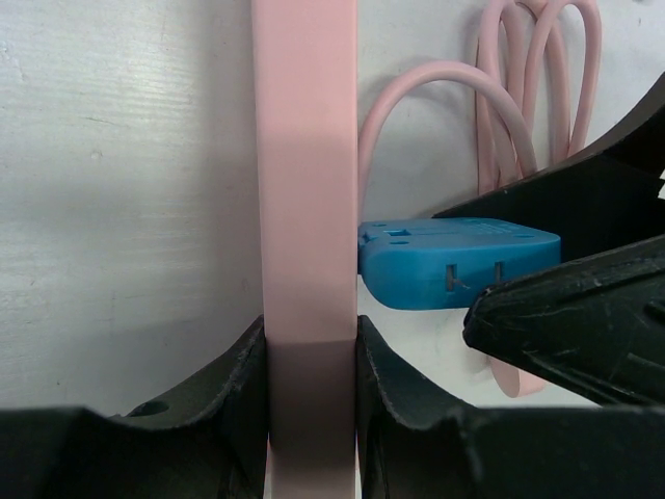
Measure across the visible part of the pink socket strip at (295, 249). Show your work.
True size ≈ 2.6 cm
Edges: (261, 249), (356, 249)
Size in pixels = 356 - 261 = 95 px
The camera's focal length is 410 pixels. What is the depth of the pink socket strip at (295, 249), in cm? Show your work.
Depth = focal length * true size / size in pixels = 410 * 2.6 / 95 = 11.2 cm
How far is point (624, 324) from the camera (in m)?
0.082
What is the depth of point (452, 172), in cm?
19.6
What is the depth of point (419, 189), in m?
0.187
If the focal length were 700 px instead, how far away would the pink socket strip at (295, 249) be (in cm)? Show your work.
Depth = focal length * true size / size in pixels = 700 * 2.6 / 95 = 19.2 cm
